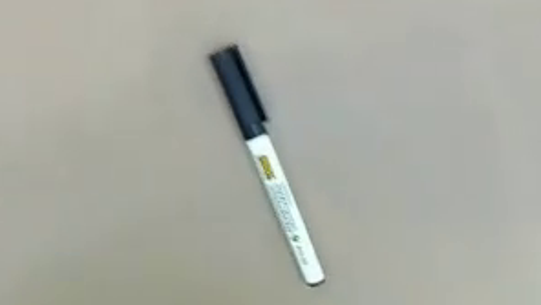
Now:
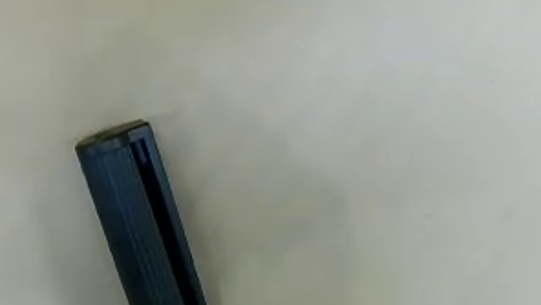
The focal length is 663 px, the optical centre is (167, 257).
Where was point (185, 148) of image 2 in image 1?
[249, 54]
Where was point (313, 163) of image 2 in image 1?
[300, 54]
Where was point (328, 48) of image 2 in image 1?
[298, 9]
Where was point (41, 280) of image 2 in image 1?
[195, 118]
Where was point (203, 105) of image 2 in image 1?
[254, 36]
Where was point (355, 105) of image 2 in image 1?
[312, 29]
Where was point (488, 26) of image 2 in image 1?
out of view
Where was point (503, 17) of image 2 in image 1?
out of view
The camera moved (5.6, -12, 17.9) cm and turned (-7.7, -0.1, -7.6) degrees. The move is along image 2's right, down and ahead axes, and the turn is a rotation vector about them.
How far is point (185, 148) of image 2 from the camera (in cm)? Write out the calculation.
In image 1: (249, 54)
Lens distortion: too large to triangulate
Estimated depth ≈ 13.5 cm
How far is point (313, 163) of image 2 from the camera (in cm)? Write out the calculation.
In image 1: (300, 54)
Lens distortion: too large to triangulate
Estimated depth ≈ 13.5 cm
